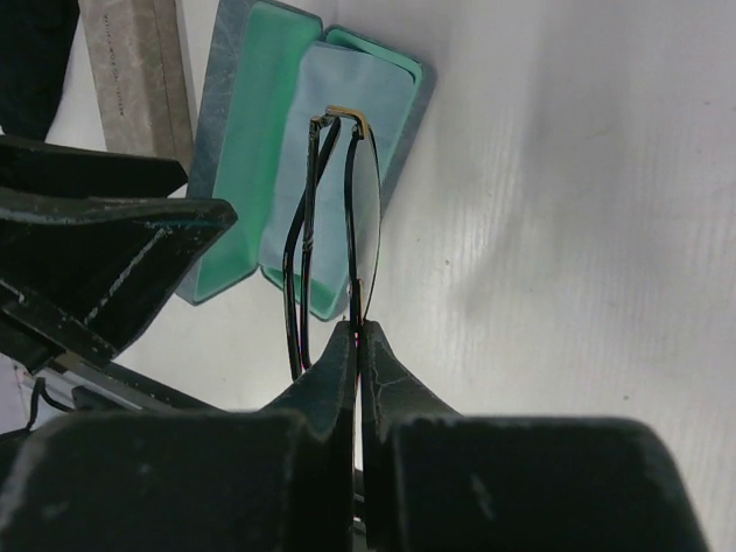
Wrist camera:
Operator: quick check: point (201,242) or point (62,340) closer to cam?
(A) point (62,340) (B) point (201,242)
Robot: A
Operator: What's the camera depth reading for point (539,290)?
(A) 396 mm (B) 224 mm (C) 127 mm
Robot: B
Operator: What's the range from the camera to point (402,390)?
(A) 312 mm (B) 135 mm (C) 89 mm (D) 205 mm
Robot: C
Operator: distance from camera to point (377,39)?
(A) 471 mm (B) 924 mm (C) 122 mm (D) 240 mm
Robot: D
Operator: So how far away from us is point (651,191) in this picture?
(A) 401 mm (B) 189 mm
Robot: B
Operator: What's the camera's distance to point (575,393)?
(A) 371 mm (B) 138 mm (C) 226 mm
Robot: C
